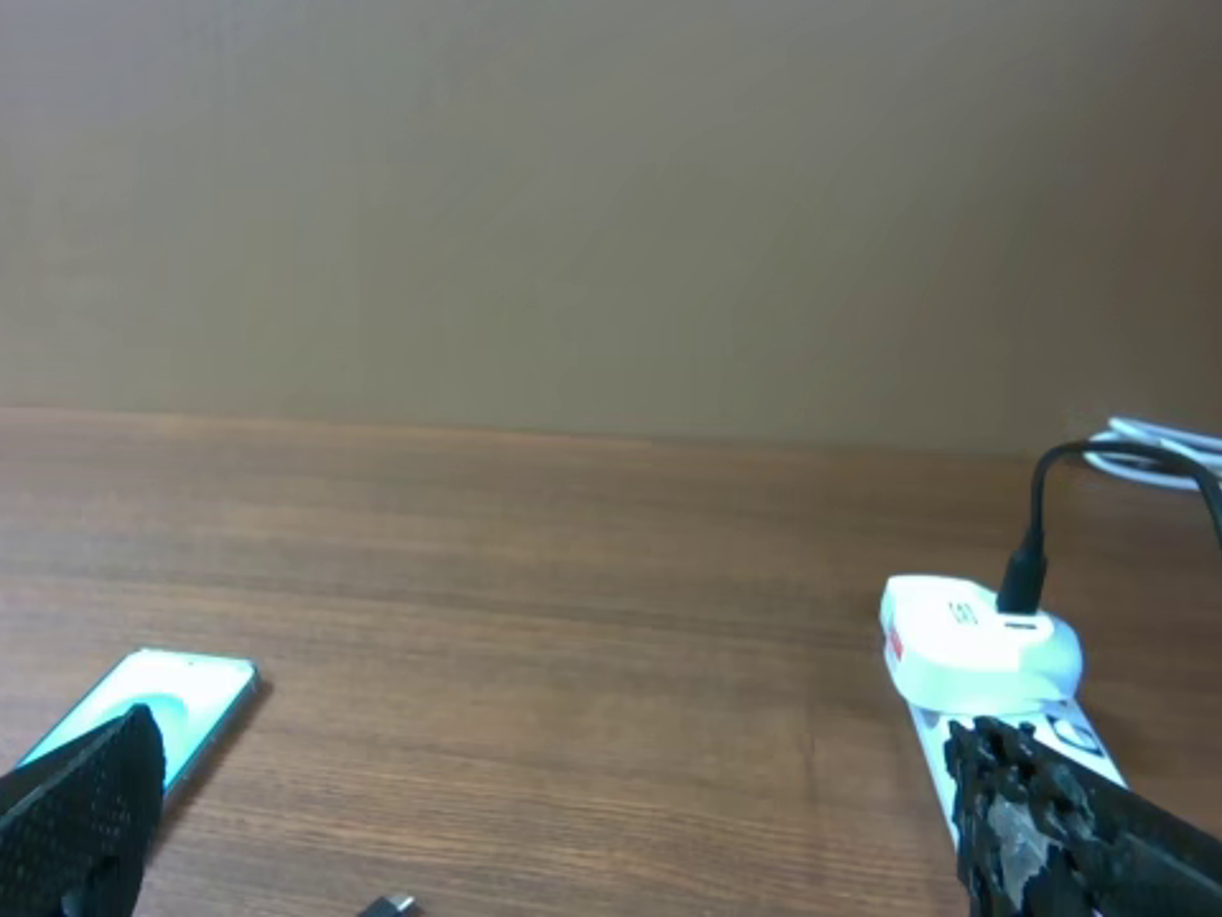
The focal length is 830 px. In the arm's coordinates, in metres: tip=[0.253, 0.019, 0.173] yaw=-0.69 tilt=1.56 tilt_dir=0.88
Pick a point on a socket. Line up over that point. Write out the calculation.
Socket: pixel (983, 648)
Going straight down, the gripper lands: below the image
Gap right in the image ≈ 0.166 m
Gap up in the image ≈ 0.190 m
Image right, in the arm's axes = (cos(yaw), sin(yaw)) = (cos(-0.69), sin(-0.69)) = (0.771, -0.637)
Image up, in the arm's axes = (-sin(yaw), cos(yaw)) = (0.637, 0.771)
Move = gap right × image right + gap up × image up = 0.166 × (0.771, -0.637) + 0.190 × (0.637, 0.771) = (0.249, 0.041) m
New position = tip + move = (0.253, 0.019) + (0.249, 0.041) = (0.502, 0.060) m
Length of the move = √(0.249² + 0.041²) = 0.252 m
Lined up before moving (within 0.02 m)? 0.252 ≥ 0.02, so no
